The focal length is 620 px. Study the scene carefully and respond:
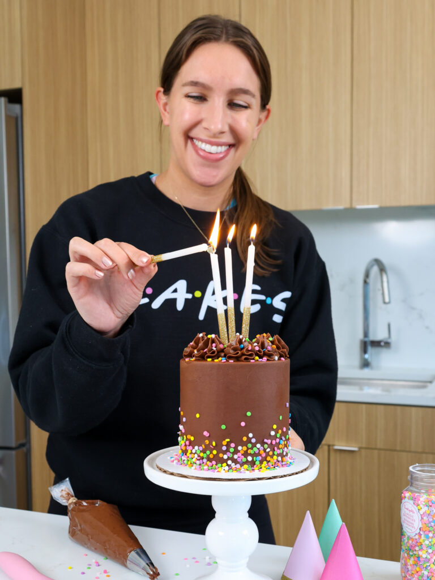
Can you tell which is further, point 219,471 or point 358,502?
point 358,502

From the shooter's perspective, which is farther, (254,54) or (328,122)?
(328,122)

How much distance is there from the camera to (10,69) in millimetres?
2428

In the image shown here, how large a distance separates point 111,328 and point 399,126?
6.01 ft

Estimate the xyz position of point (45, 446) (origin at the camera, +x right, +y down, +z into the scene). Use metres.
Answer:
(-0.69, 0.62, 2.48)

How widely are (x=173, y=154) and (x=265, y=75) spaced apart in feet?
0.77

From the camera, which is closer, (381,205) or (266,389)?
(266,389)

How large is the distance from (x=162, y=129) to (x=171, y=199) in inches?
54.1

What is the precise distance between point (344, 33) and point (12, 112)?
133 centimetres

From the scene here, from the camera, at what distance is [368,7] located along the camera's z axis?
234cm

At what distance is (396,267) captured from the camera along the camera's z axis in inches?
104

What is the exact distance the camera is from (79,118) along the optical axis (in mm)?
2693

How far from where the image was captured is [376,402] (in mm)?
2152

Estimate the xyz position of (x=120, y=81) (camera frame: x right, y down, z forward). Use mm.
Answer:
(-419, -902, 2688)

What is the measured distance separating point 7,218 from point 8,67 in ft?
1.97

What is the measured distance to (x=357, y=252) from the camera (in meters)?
2.72

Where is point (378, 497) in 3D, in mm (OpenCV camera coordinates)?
(558, 717, 2148)

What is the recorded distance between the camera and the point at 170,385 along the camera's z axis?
1.14 metres

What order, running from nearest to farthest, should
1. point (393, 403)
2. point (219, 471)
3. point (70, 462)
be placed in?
point (219, 471) < point (70, 462) < point (393, 403)

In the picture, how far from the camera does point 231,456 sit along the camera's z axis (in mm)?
726

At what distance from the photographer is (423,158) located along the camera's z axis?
7.57ft

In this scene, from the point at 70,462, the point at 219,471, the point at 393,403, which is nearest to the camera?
the point at 219,471

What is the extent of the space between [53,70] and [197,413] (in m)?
2.17
